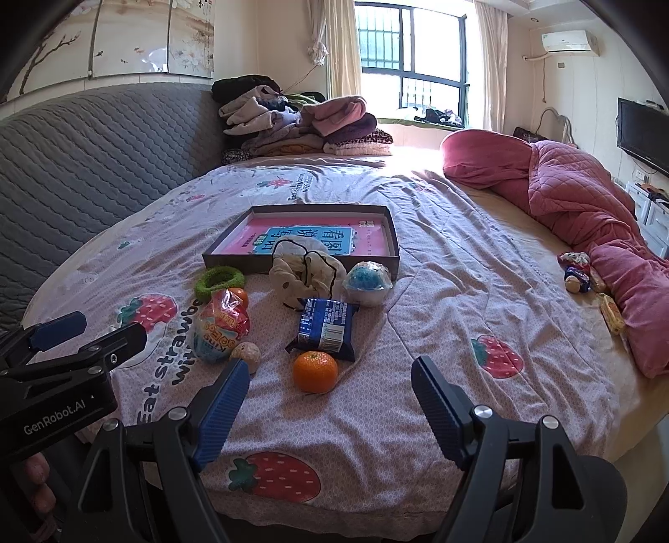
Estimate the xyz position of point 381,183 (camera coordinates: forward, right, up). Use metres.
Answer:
(0.713, 0.149, 0.327)

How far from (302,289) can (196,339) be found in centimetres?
13.1

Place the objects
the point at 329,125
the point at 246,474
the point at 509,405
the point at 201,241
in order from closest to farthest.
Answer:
the point at 246,474
the point at 509,405
the point at 201,241
the point at 329,125

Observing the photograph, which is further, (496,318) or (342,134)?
(342,134)

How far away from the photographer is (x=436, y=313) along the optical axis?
0.293 meters

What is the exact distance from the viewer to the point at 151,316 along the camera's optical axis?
0.950 ft

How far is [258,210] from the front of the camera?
1.787 ft

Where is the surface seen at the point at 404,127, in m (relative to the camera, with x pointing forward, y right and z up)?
(2.395, 0.823, 1.878)

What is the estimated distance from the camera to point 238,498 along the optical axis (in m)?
0.143

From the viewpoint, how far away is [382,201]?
618 millimetres

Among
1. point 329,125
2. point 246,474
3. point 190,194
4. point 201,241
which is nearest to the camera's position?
point 246,474

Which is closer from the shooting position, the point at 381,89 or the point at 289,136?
the point at 289,136

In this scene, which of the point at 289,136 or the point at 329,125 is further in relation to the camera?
the point at 289,136

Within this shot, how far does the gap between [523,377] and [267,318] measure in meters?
0.301

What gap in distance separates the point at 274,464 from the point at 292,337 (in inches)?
5.40

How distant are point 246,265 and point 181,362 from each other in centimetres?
17.4

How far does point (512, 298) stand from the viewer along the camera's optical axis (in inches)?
12.19

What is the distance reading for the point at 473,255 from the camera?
0.404 m

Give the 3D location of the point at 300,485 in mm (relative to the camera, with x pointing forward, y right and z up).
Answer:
(156, -24, -150)

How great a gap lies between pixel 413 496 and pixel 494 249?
0.435 meters

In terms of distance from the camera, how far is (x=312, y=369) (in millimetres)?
213

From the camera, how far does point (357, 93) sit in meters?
2.082

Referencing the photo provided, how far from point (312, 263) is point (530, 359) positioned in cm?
29.2
